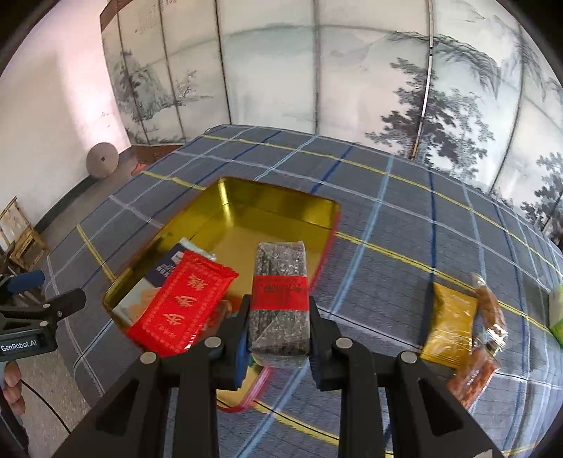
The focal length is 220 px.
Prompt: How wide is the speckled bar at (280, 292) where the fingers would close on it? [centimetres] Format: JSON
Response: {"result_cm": 2.6}

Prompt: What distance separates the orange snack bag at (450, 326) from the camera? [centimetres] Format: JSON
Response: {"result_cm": 16.0}

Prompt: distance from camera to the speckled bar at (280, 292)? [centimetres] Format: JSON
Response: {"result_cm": 9.9}

